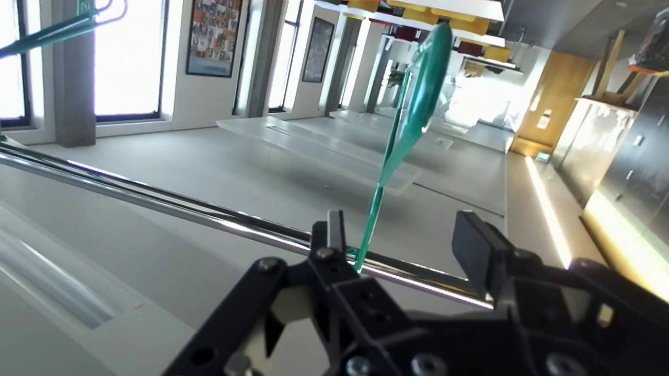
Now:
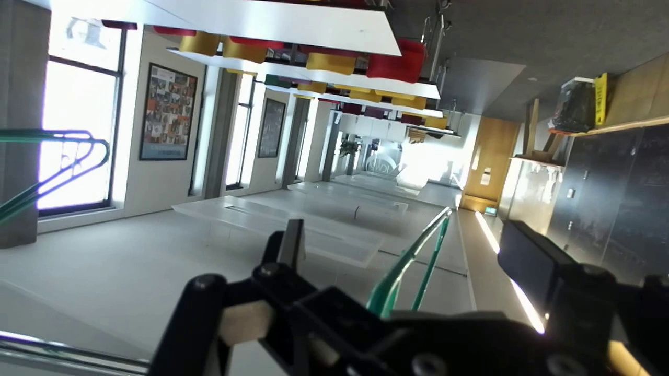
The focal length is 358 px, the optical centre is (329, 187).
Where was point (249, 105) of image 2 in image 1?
[296, 24]
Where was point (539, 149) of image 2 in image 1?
[612, 91]
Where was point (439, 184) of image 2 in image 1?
[491, 125]
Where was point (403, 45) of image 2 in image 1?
out of view
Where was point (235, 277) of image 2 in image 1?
[272, 193]
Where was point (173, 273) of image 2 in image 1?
[215, 184]
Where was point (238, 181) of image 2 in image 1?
[281, 105]
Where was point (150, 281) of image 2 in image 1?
[195, 188]
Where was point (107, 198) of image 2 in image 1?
[157, 110]
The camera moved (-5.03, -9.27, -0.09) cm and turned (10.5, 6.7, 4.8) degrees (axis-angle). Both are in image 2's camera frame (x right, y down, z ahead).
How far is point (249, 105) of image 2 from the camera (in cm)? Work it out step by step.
In image 1: (296, 24)
Lens distortion: small
With the camera's turn undone = (296, 24) rotated by (-10.5, -6.7, -4.8) degrees = (246, 100)
Parallax in y = 100 - 105 = -5 px, too small to triangulate
Estimated depth ~ 687.4 cm
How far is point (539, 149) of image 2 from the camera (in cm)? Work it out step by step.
In image 1: (612, 91)
Lens distortion: small
With the camera's turn undone = (612, 91) rotated by (-10.5, -6.7, -4.8) degrees = (536, 144)
Parallax in y = 144 - 149 = -5 px, too small to triangulate
Estimated depth ~ 691.8 cm
